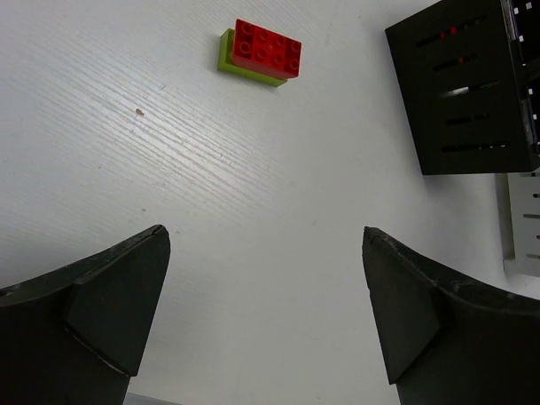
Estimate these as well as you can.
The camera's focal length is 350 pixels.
Query: Find the depth of the lime-green lego at [227, 38].
Result: 297 millimetres
Query: How far ahead, along the approach direction, is the red lego at [262, 51] from the gripper fingers?
Result: 198 millimetres
Query: The gripper must shift which way to line up with the lime-green lego at [227, 38], left or right?
Result: left
Query: how far left-right is the red lego at [262, 51] relative to the hand
Result: 8 millimetres to the left
